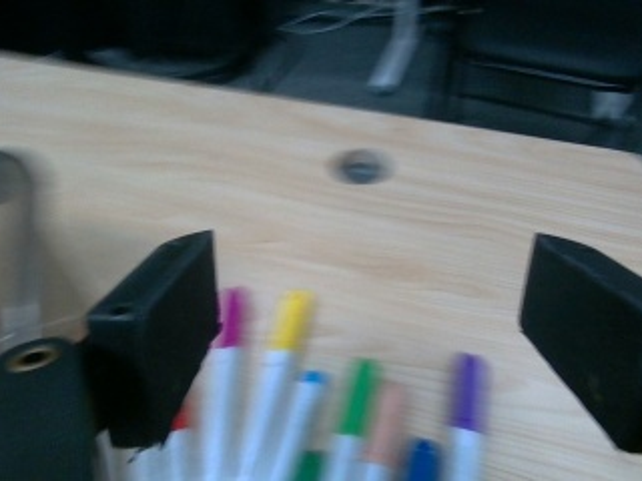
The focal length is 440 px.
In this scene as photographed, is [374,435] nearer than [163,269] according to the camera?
No

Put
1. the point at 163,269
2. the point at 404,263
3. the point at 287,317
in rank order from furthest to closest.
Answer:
the point at 404,263 > the point at 287,317 > the point at 163,269

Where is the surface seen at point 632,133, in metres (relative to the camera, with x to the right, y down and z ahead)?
(0.815, -0.280, 1.119)

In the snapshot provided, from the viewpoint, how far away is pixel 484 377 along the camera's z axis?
266 millimetres

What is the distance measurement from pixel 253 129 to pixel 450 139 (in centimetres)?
19.3

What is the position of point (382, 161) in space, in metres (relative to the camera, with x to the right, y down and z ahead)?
(0.056, -0.072, 0.398)

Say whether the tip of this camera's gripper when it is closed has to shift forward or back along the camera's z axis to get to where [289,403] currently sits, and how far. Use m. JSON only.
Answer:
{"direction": "forward", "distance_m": 0.143}

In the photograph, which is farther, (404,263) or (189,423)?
(404,263)

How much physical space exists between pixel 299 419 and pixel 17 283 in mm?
153

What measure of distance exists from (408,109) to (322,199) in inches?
47.70

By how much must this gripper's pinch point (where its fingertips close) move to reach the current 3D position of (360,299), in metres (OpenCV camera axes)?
(0.017, 0.035, 0.193)

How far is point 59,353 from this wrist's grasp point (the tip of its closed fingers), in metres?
0.070

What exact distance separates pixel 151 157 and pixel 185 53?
3.867 feet

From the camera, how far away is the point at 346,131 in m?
0.430

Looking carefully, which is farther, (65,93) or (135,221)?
(65,93)

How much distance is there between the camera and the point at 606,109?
1.258 m

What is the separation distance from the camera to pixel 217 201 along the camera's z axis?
0.374 metres

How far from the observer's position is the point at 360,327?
11.47 inches

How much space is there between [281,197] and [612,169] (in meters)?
0.292

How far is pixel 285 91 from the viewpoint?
5.179 feet

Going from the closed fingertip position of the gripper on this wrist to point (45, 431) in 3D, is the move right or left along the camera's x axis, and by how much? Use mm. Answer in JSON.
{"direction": "left", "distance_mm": 41}

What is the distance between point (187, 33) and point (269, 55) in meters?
0.433

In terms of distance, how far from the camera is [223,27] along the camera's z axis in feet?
4.616

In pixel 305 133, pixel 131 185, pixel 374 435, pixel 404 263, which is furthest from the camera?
pixel 305 133

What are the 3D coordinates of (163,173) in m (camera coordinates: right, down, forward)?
(-0.144, -0.061, 0.400)

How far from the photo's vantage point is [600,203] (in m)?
0.354

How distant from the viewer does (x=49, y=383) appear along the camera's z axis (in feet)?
0.183
